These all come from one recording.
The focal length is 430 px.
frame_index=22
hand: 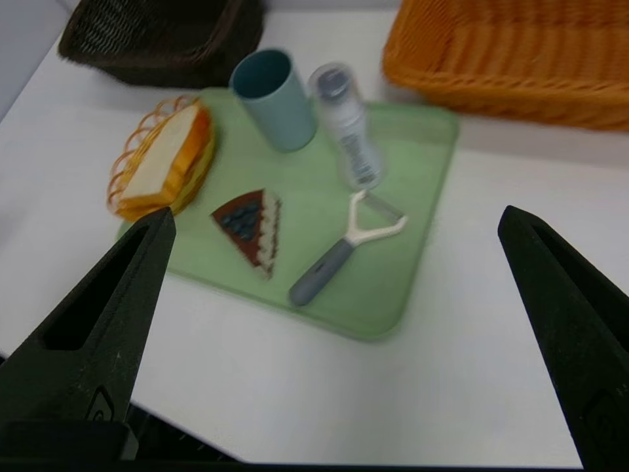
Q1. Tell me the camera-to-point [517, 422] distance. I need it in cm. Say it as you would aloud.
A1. thirty-four centimetres

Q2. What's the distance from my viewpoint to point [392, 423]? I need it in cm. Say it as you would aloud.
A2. thirty-seven centimetres

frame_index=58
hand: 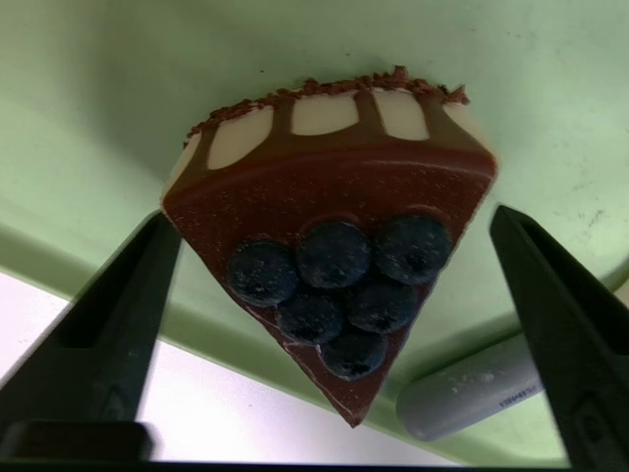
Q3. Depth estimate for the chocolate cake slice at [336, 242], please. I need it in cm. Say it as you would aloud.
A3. nine centimetres

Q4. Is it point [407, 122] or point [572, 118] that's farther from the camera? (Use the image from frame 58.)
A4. point [572, 118]

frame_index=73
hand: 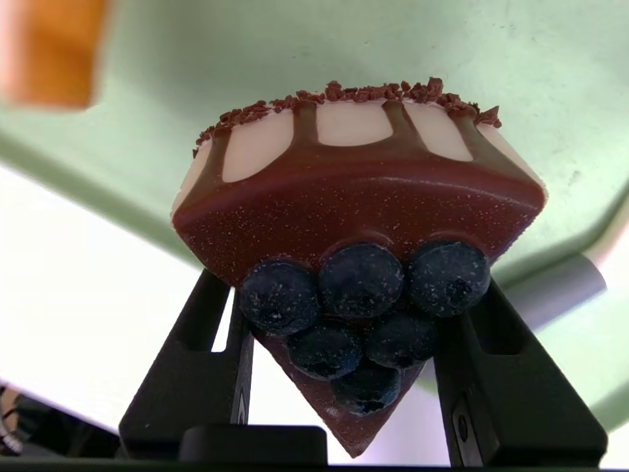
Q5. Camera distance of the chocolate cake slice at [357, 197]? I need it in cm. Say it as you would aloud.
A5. eight centimetres

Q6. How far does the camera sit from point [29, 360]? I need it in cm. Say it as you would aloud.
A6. twenty-three centimetres

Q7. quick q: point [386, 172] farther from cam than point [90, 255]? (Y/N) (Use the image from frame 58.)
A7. N

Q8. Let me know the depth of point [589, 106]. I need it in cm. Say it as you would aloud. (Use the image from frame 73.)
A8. sixteen centimetres

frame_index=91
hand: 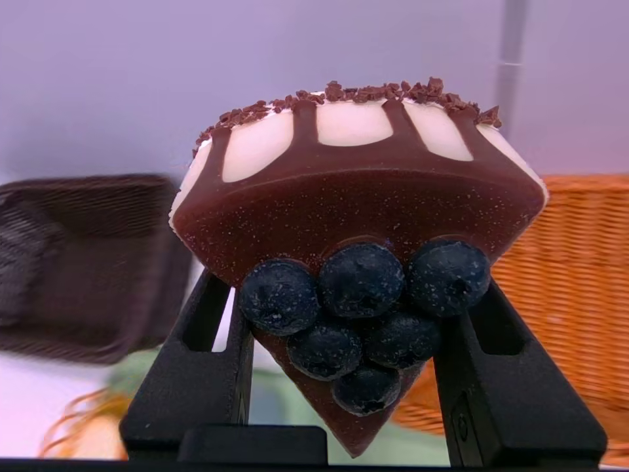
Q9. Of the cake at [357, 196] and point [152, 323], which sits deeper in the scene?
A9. point [152, 323]

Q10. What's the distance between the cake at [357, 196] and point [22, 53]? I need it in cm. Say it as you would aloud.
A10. thirty-five centimetres

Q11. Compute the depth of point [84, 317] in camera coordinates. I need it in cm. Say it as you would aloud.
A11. fifty-one centimetres

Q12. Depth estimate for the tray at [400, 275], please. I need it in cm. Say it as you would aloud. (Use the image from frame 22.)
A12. forty-two centimetres

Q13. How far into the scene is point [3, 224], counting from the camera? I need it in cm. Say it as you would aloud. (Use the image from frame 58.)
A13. fourteen centimetres

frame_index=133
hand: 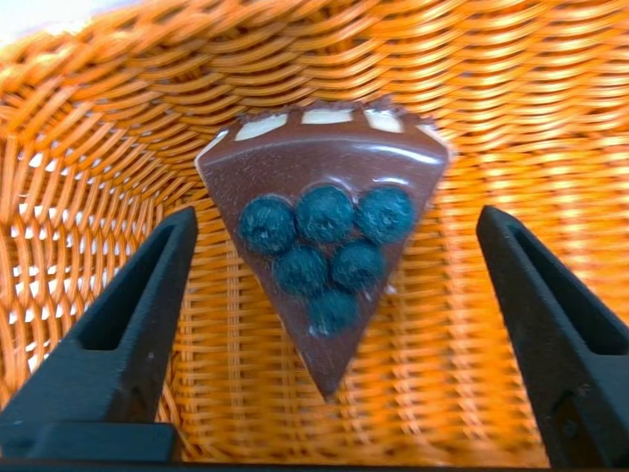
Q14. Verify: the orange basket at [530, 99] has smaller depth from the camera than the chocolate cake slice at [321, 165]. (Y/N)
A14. N

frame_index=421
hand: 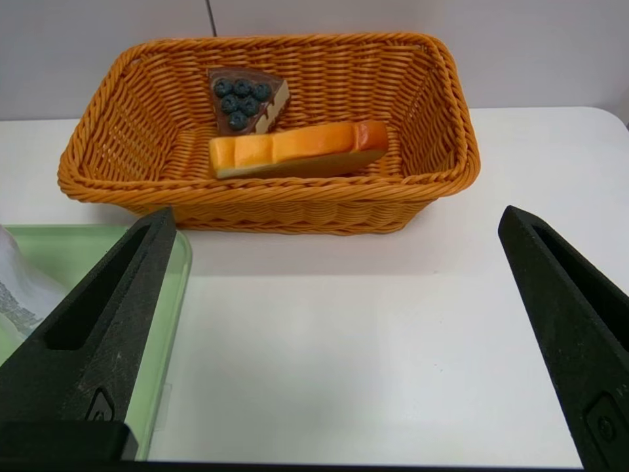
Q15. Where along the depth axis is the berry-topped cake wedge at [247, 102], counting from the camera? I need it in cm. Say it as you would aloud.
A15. thirty-six centimetres

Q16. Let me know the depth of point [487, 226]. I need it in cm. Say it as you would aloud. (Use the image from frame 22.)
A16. forty-two centimetres

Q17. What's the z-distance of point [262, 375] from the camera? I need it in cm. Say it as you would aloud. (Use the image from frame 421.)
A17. twenty-nine centimetres

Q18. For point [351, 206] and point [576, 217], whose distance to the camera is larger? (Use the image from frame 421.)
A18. point [576, 217]

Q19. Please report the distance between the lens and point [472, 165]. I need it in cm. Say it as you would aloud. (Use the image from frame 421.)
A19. twenty-eight centimetres

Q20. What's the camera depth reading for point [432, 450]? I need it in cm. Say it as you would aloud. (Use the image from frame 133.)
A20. seventeen centimetres

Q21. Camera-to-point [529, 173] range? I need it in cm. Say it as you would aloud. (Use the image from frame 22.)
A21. forty-two centimetres

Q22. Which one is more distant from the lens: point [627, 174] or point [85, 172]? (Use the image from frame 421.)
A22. point [627, 174]

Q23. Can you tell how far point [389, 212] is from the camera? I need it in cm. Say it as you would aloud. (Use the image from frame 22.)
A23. forty-five centimetres

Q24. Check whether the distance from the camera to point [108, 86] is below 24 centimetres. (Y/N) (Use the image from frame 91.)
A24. N

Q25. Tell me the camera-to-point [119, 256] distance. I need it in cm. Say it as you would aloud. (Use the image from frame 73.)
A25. twenty centimetres

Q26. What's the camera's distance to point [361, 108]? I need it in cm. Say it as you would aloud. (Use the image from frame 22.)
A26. thirty-seven centimetres

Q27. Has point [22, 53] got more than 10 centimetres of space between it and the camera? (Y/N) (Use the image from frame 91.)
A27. Y

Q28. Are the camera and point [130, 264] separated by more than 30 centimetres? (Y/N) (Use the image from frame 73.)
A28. N

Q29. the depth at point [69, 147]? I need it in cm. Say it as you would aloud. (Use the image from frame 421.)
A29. thirty-one centimetres

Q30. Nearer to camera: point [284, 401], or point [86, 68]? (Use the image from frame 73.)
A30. point [86, 68]

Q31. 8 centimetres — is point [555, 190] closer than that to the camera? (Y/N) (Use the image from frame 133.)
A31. N

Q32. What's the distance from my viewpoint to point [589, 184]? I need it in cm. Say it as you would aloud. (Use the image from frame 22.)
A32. forty centimetres

